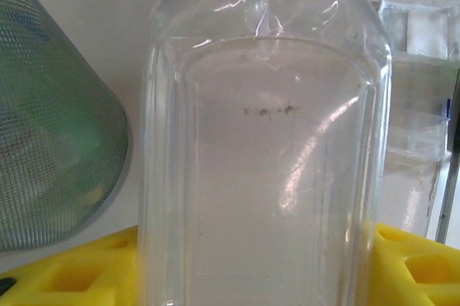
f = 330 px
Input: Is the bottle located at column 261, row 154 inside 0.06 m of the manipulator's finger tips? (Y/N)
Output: Y
